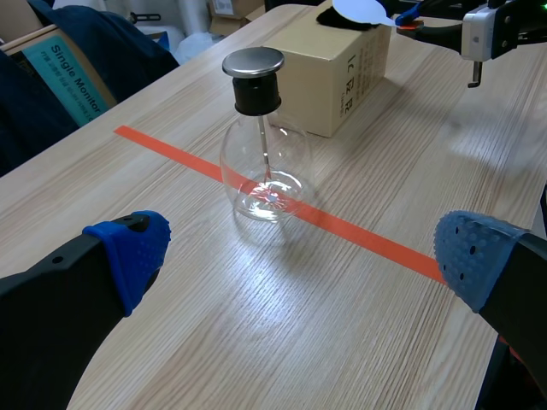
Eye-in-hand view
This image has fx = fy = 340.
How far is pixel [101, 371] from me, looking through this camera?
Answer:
About 26.9cm.
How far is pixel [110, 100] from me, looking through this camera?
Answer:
About 60.1cm.
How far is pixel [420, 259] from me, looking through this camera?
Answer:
About 30.0cm.
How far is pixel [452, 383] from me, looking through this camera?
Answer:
About 23.3cm.
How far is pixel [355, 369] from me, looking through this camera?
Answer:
About 24.7cm.
